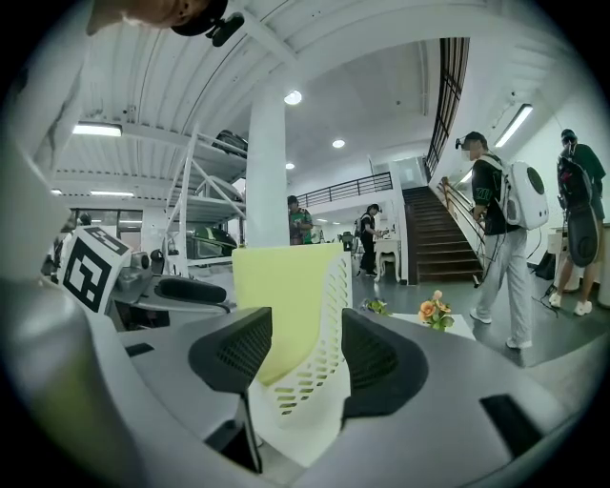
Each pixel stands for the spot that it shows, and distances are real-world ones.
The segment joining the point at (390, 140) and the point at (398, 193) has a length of five hundred thirty-one centimetres.
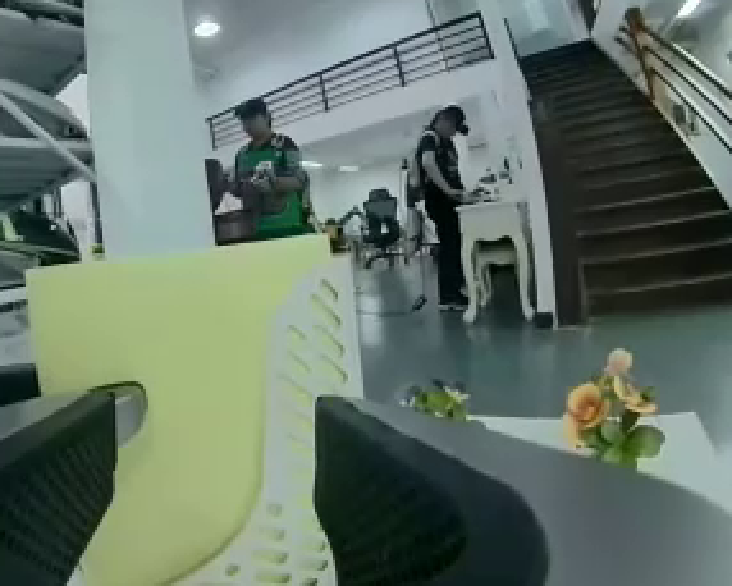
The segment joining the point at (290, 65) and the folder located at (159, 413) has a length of seven hundred eighty-nine centimetres.
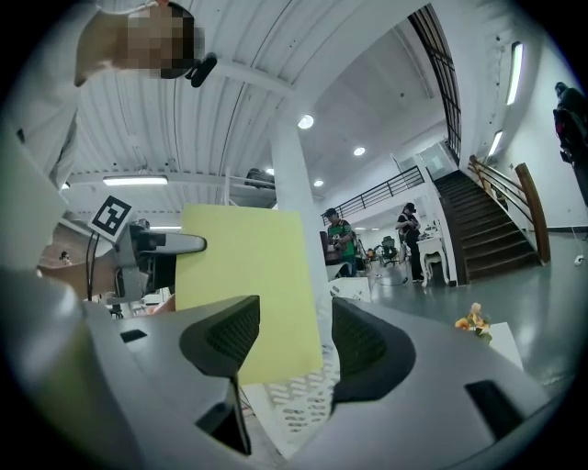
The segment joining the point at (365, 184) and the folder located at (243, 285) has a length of seven hundred sixty-eight centimetres.
